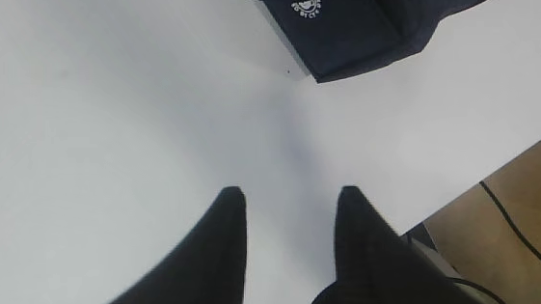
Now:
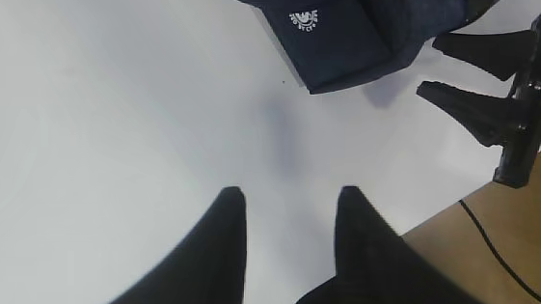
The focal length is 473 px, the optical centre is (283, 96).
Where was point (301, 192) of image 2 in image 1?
[314, 186]
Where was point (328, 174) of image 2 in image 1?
[341, 165]
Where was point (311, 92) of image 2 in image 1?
[318, 81]
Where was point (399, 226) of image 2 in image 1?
[418, 214]
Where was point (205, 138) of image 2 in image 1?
[211, 138]
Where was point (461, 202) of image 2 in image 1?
[481, 183]
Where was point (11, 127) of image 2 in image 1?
[7, 141]
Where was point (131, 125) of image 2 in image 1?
[133, 130]
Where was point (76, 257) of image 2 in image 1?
[87, 269]
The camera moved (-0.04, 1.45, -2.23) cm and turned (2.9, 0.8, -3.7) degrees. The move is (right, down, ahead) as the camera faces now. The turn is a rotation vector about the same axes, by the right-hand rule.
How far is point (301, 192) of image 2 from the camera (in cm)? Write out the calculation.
In image 1: (314, 186)
Lens distortion: small
Without the rotation = (314, 186) rotated by (-2.9, -0.8, 3.7) degrees = (301, 213)
Shift in y = 213 - 192 = 21 px
Pixels from centre = 213 - 96 = 117 px
Depth = (focal length * move down - pixels from centre * move ahead) / shift = (473 * 1.45 - 117 * (-2.23)) / 21 = (685.85 - (-260.91)) / 21 = 946.76 / 21 = 45.1 cm
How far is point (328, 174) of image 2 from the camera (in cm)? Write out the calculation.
In image 1: (341, 165)
Lens distortion: small
Without the rotation = (341, 165) rotated by (-2.9, -0.8, 3.7) degrees = (329, 193)
Shift in y = 193 - 174 = 19 px
Pixels from centre = 193 - 96 = 97 px
Depth = (focal length * move down - pixels from centre * move ahead) / shift = (473 * 1.45 - 97 * (-2.23)) / 19 = (685.85 - (-216.31)) / 19 = 902.16 / 19 = 47.5 cm
